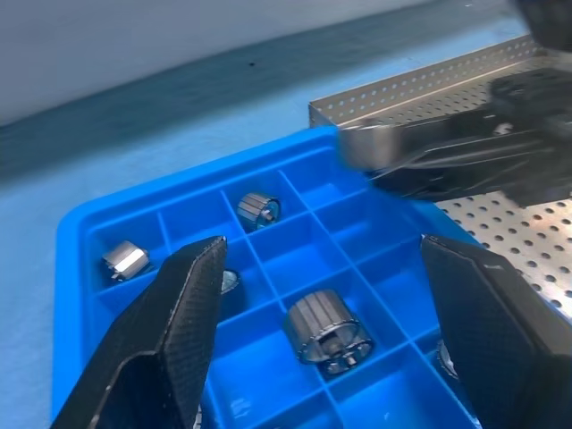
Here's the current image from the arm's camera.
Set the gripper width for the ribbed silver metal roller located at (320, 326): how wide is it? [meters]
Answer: 0.034
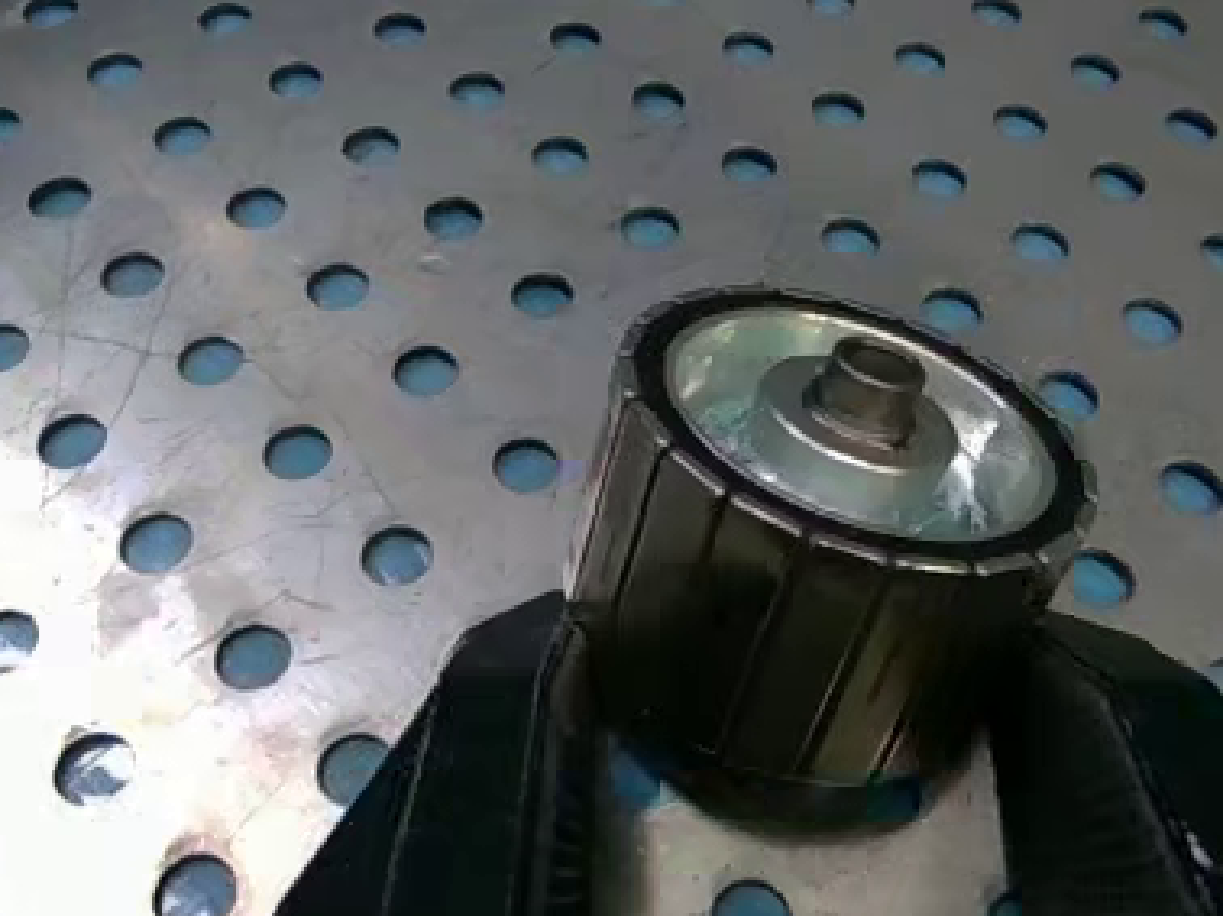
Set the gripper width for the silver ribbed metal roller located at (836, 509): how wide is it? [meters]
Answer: 0.031
